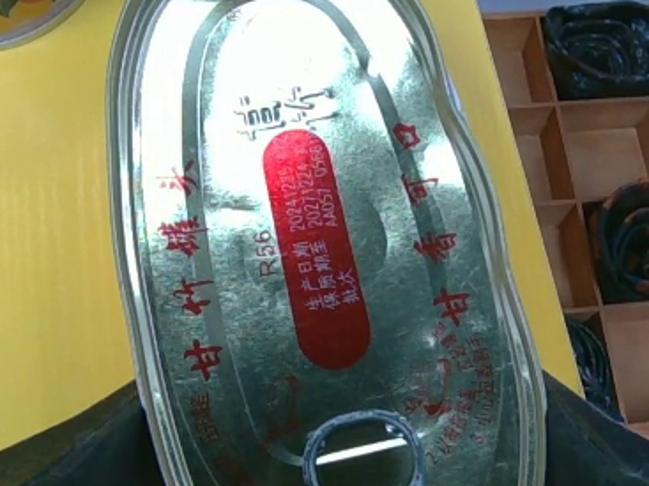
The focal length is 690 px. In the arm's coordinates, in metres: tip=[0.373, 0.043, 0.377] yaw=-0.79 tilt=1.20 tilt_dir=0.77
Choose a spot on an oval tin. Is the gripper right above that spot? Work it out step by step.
Oval tin: pixel (313, 264)
Going straight down, the gripper lands at: (352, 384)
Error right in the image: about -0.008 m
Error up in the image: about 0.016 m
Image right, in the arm's axes = (cos(yaw), sin(yaw)) = (cos(-0.79), sin(-0.79)) = (0.704, -0.710)
Image up, in the arm's axes = (-sin(yaw), cos(yaw)) = (0.710, 0.704)
Move = error right * image right + error up * image up = -0.008 * (0.704, -0.710) + 0.016 * (0.710, 0.704) = (0.006, 0.017) m
New position = tip + move = (0.373, 0.043) + (0.006, 0.017) = (0.379, 0.060) m
Length of the move = sqrt(0.006^2 + 0.017^2) = 0.018 m
Lined up (within 0.02 m)? 0.018 < 0.02, so yes
